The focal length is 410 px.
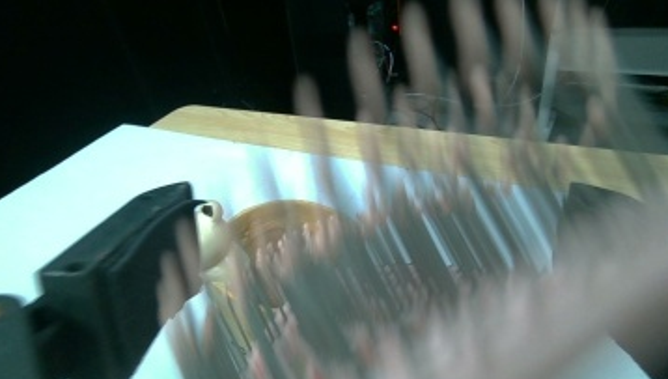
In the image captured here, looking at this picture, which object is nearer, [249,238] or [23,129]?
[249,238]

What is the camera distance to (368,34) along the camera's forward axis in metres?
1.767

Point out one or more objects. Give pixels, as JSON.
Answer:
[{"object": "bristles", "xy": [433, 247]}]

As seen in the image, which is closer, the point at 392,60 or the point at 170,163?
the point at 170,163

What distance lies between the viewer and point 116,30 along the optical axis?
119.9 cm

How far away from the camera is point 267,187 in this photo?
1.178ft

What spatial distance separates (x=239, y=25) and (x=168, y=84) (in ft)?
1.176

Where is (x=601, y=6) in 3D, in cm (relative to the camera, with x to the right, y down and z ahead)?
(86.8, -59.3, 128.5)

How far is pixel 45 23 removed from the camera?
41.58 inches

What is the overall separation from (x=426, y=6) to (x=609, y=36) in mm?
623

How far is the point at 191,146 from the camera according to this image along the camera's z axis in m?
0.448

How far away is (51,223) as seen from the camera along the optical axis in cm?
37.6

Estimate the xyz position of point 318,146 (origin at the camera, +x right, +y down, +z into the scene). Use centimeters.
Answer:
(-1.6, -4.4, 41.8)

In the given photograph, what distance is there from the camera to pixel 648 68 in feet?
4.070

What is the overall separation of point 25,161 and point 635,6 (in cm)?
183.6

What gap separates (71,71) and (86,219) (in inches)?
38.29

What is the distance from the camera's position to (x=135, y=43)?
1.250 meters

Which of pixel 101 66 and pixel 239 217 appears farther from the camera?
pixel 101 66
